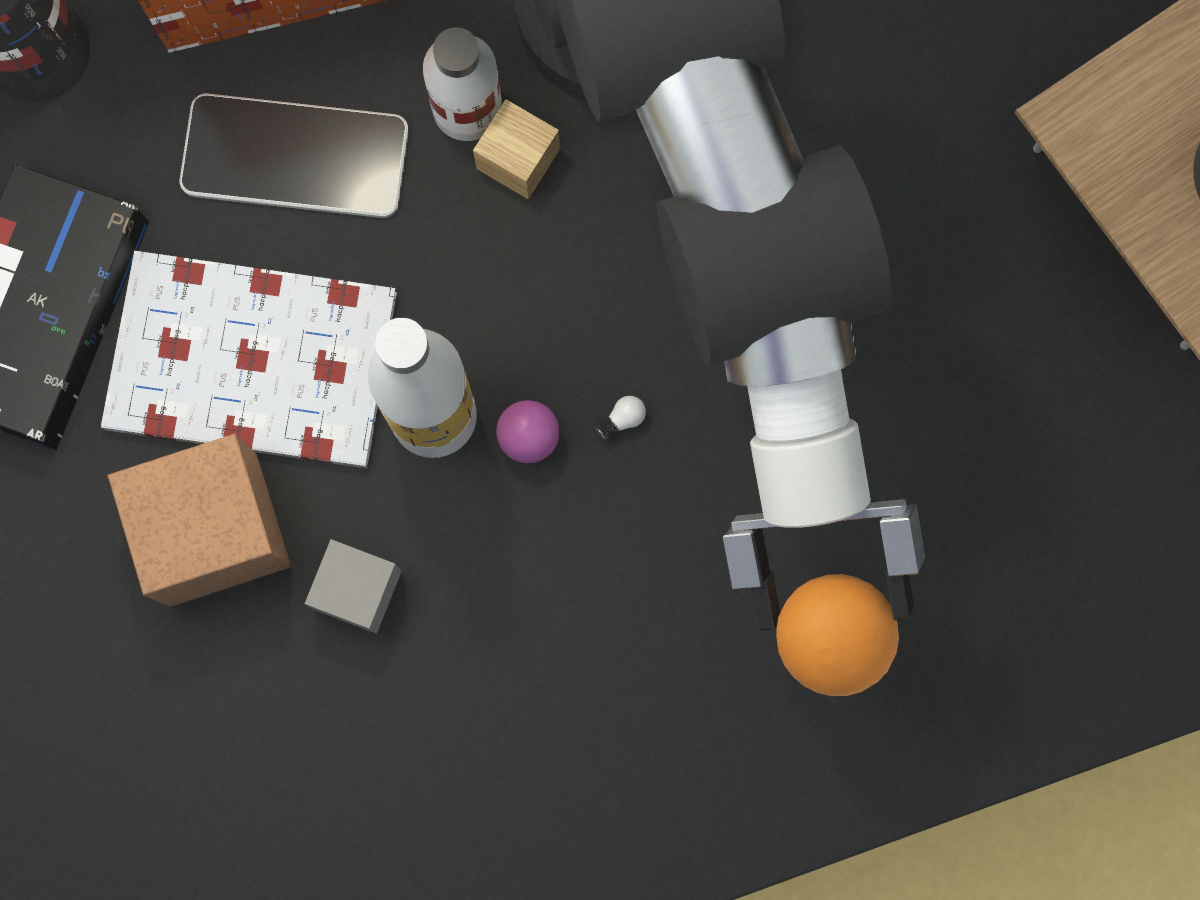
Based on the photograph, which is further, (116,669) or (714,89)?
(116,669)

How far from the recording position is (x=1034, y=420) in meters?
1.418

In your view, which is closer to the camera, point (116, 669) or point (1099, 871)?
point (116, 669)

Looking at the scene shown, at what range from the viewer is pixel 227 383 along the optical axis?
4.627 ft

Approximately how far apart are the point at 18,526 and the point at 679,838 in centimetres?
49.9

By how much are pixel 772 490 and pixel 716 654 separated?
0.589ft

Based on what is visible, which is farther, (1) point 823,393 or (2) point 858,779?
(2) point 858,779

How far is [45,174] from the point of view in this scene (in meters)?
1.405

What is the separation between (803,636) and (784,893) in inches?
33.06

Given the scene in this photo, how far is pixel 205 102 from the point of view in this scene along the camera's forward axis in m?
1.448

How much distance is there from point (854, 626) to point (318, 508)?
1.268ft

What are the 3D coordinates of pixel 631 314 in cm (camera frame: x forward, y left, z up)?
(143.1, -2.2, 9.5)

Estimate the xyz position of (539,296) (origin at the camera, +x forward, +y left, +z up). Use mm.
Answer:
(1433, 42, 107)

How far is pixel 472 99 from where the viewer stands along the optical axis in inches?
54.01

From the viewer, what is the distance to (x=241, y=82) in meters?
1.459

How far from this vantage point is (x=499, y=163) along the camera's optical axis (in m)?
1.405

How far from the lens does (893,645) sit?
1.276 meters

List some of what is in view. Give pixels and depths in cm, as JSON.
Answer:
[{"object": "book", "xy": [247, 358], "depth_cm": 141.3}, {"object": "bottle", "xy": [421, 389], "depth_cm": 124.6}]
